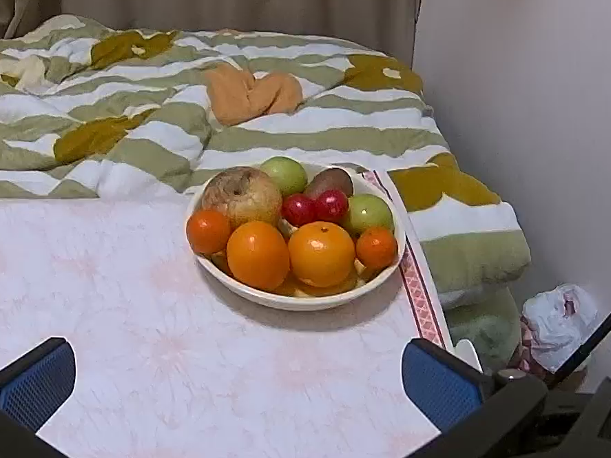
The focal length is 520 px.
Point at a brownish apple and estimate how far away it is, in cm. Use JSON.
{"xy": [243, 198], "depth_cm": 44.4}
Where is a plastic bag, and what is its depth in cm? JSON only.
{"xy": [558, 315], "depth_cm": 74.2}
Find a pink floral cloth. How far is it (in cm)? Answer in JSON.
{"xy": [104, 321], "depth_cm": 41.6}
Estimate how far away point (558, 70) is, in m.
0.78
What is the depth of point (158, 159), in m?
0.86
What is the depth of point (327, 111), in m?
1.05
